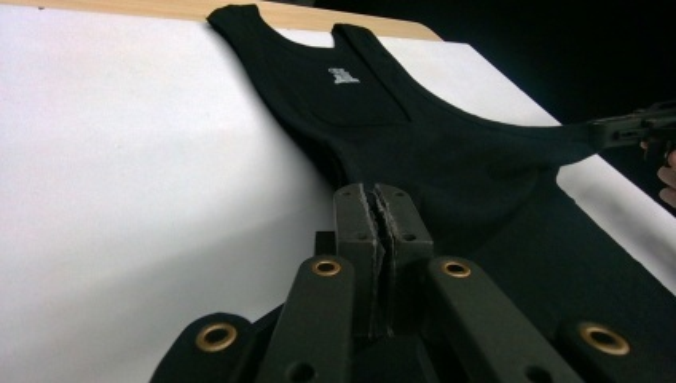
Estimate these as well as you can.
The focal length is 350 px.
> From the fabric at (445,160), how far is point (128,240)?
24.3 cm
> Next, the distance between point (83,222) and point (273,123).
13.4 cm
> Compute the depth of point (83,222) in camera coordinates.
15.2 cm
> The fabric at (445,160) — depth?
30.1 cm
